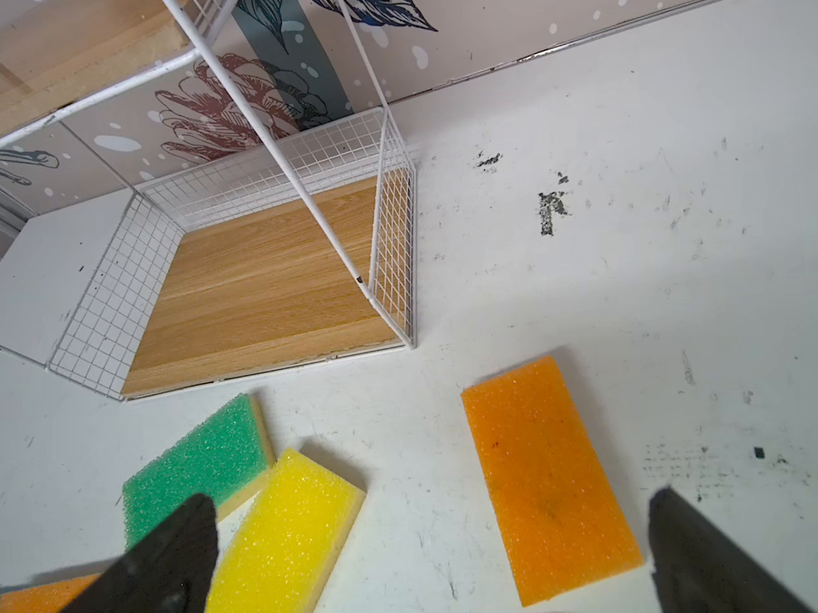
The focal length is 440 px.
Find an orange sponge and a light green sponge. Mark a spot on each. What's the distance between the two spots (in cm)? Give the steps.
Orange sponge: at (569, 539), depth: about 23.5 cm
Light green sponge: at (221, 458), depth: about 33.0 cm
Offset across the image: about 23.5 cm
Depth offset = 33.0 - 23.5 = 9.5 cm
Straight-line distance = sqrt(offset across the image^2 + depth offset^2) = sqrt(23.5^2 + 9.5^2) = 25.3 cm
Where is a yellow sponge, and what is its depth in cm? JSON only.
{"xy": [272, 574], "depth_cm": 27.3}
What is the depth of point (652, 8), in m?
0.501
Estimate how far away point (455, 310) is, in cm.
35.9
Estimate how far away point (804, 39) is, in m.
0.392
